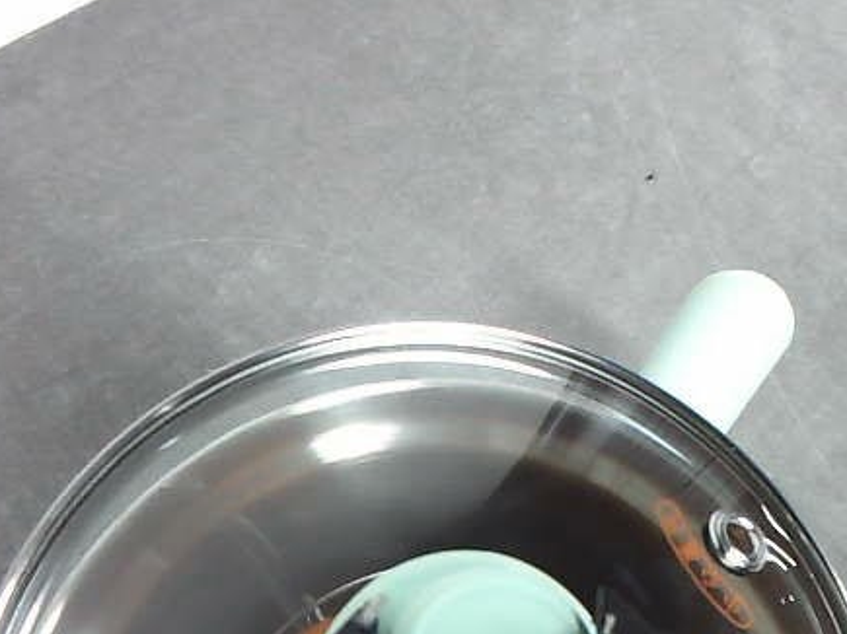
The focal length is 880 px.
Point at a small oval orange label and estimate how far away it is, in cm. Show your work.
Location: (709, 578)
Edges: (656, 502), (747, 629)
Size in the image = √((747 - 656)² + (629 - 502)²) = 156 px
Real size ≈ 3.0 cm
Distance from the camera = focal length · real size / size in the image = 880 · 3.0 / 156 = 16.9 cm
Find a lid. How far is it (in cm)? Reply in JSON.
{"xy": [345, 456], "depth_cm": 17.9}
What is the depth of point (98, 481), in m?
0.159
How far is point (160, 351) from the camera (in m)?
0.363
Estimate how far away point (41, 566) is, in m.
0.153
